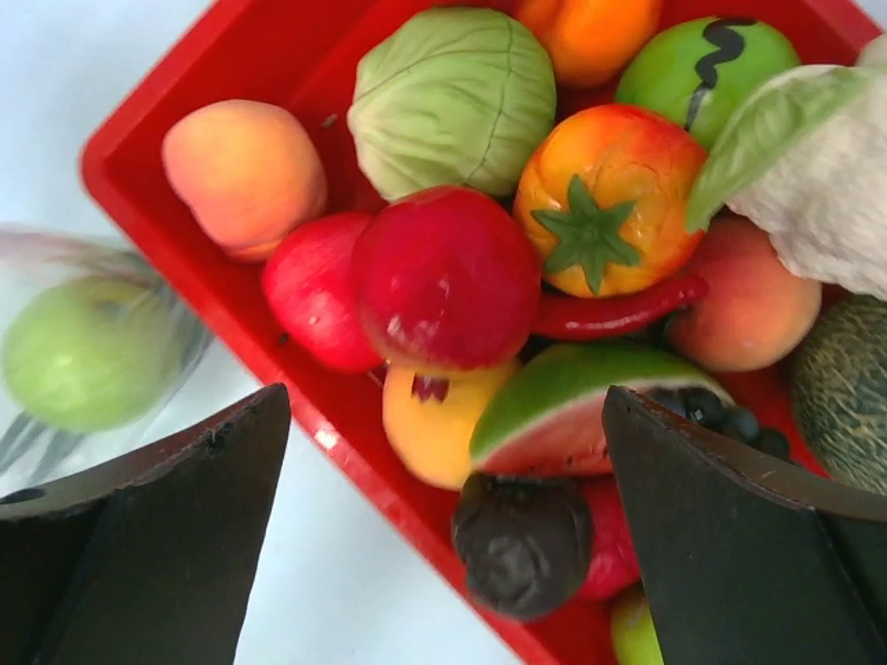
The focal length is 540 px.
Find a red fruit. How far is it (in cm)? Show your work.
Location: (306, 283)
Opposite edges: (315, 221), (325, 365)
Size in the image = sqrt((325 - 315)**2 + (365 - 221)**2) = 144 px
Physical size ~ 6.8 cm
Distance = focal length * physical size / size in the image = 540 * 6.8 / 144 = 25.5 cm
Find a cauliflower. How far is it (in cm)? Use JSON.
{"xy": [796, 162], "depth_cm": 16.9}
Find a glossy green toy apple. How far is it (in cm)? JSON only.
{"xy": [700, 68], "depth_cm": 21.8}
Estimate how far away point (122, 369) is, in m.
0.268
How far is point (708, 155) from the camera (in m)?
0.200
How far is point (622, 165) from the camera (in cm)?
19.1
